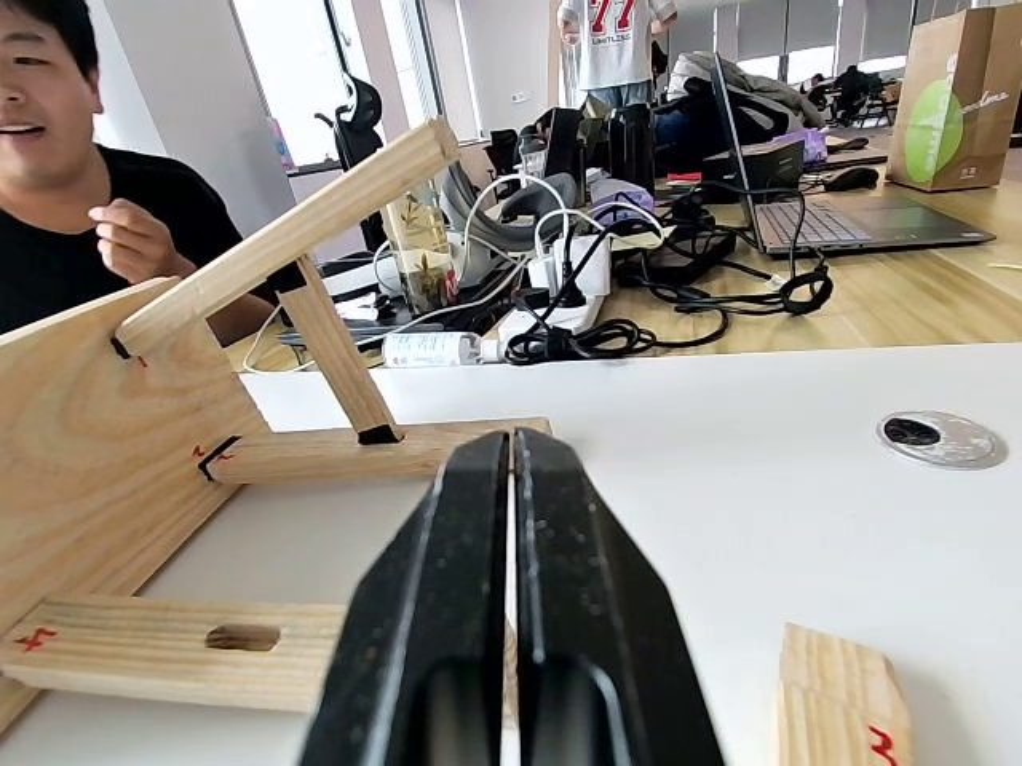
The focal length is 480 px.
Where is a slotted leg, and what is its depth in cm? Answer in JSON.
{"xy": [128, 647], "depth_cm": 19.8}
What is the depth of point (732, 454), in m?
0.293
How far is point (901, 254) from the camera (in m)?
0.569
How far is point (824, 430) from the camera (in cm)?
29.8
